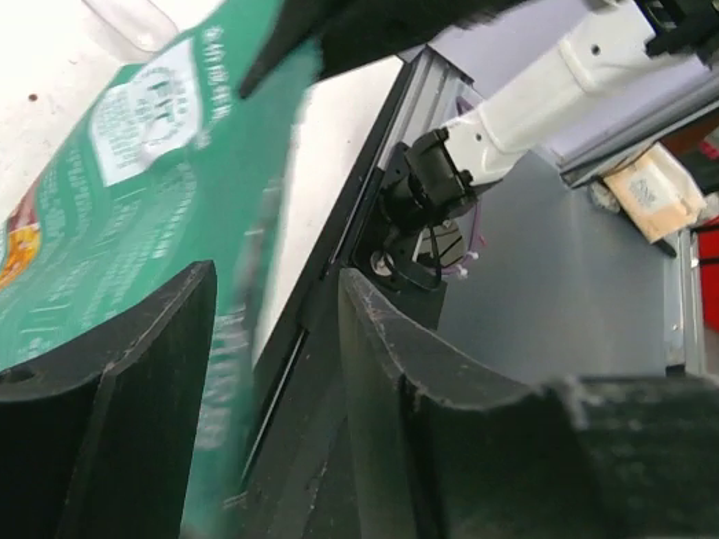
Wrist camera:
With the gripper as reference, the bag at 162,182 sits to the left.
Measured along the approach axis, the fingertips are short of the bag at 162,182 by 8.0 cm.
